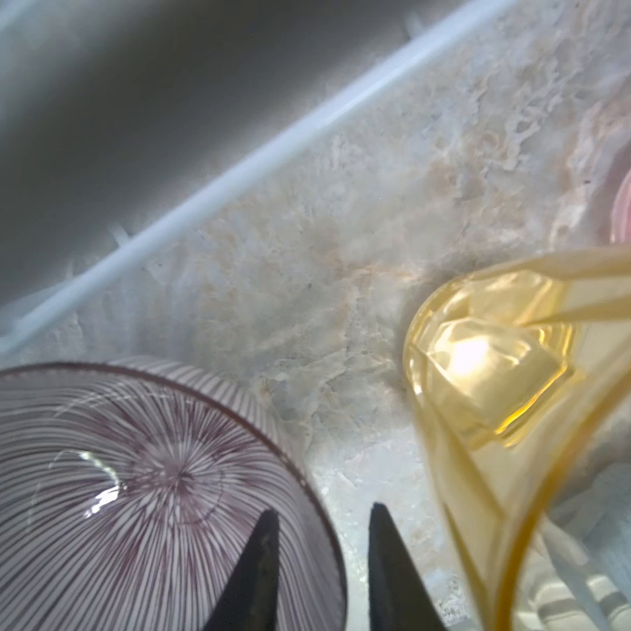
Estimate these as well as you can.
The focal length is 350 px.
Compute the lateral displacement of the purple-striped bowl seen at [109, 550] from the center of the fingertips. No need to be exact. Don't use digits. Left by seven centimetres
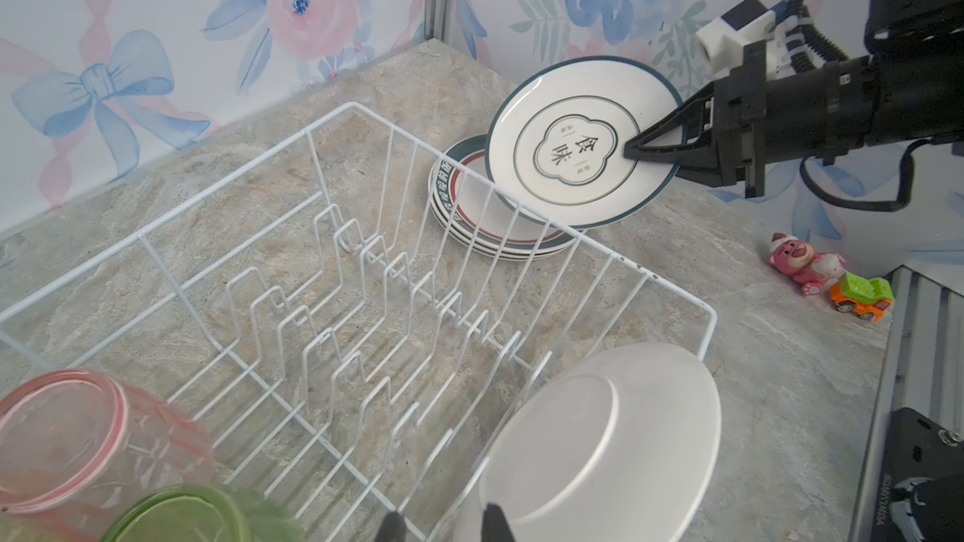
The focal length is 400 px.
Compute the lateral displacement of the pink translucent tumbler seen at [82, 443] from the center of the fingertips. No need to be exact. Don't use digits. Left by seventeen centimetres
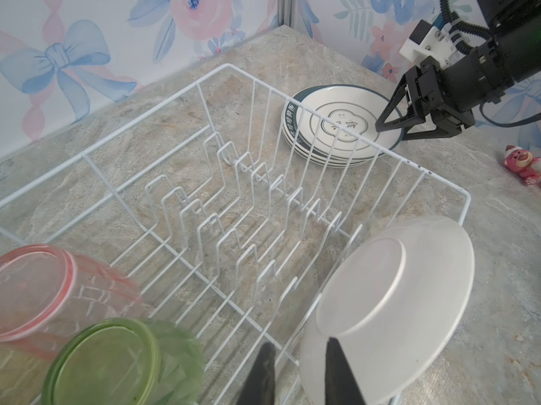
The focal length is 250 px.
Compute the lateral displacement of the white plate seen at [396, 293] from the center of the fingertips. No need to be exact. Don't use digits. Right by seven centimetres
